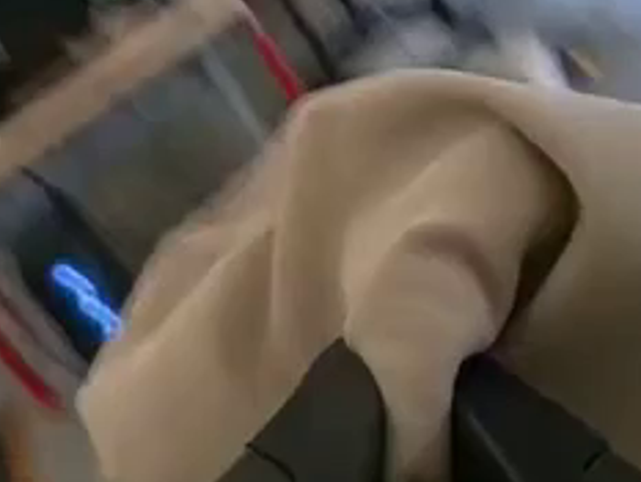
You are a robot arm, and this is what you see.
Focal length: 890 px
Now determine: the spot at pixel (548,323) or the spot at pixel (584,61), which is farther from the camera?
the spot at pixel (584,61)
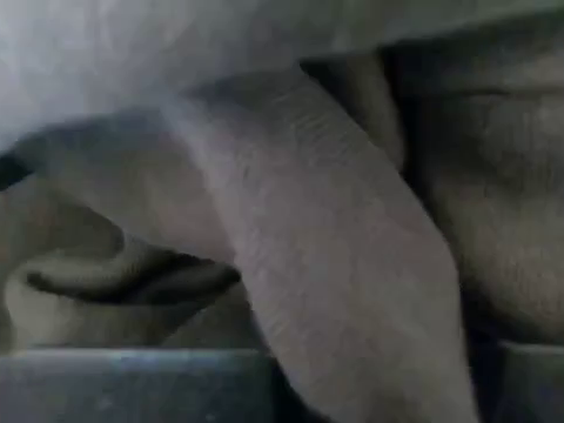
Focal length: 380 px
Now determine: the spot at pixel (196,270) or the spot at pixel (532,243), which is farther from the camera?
the spot at pixel (196,270)
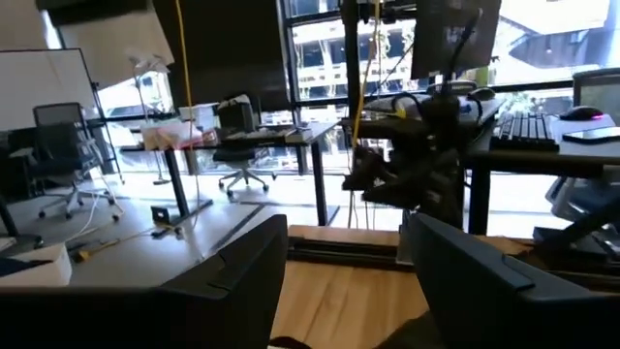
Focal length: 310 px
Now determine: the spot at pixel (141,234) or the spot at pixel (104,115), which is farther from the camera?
the spot at pixel (104,115)
